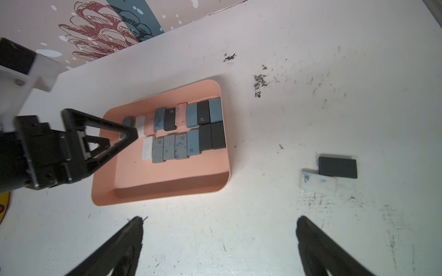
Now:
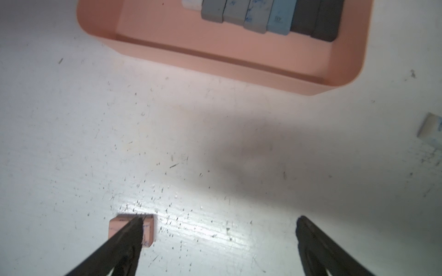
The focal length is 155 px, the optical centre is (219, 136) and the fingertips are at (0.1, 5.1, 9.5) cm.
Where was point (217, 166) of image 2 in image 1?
[183, 255]
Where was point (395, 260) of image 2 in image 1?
out of view
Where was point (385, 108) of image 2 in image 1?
[272, 176]
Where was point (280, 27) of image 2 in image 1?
[194, 153]
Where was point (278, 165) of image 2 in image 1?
[219, 241]
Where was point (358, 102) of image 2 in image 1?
[254, 178]
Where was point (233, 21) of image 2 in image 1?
[170, 159]
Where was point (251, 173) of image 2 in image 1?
[204, 253]
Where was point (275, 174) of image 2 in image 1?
[218, 249]
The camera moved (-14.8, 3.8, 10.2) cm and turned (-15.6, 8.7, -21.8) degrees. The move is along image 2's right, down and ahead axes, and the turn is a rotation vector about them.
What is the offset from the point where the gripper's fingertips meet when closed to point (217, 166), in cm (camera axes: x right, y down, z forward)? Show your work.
Match in image 1: (183, 255)
Lens distortion: small
Without the rotation = (183, 255) rotated by (15.6, -8.7, 21.8) degrees = (133, 181)
Parallax in x = 133 - 217 = -84 px
Pixels from centre = 133 - 219 = -86 px
Depth = (focal length × move right - pixels from centre × move ahead) / parallax = (155 × (-14.8) - (-86) × 10.2) / (-84) = (-2294 - (-877.2)) / (-84) = -1416.8 / (-84) = 16.9 cm
Right of the camera ≈ -0.2 cm
Down from the camera ≈ 3.0 cm
Offset = (right, down, depth) - fingertips = (-0.2, 3.0, 16.9) - (0.1, 5.1, 9.5) = (-0.3, -2.1, 7.4) cm
Is that point where the fingertips would close? no
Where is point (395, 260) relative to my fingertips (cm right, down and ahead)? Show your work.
Match in image 1: out of view, so can't triangulate
Estimated depth ≈ 15.5 cm
Right of the camera ≈ 17.6 cm
Down from the camera ≈ 11.5 cm
Offset = (right, down, depth) - fingertips = (17.6, 11.5, 15.5) - (0.1, 5.1, 9.5) = (17.5, 6.4, 6.0) cm
Is that point where the fingertips would close? no
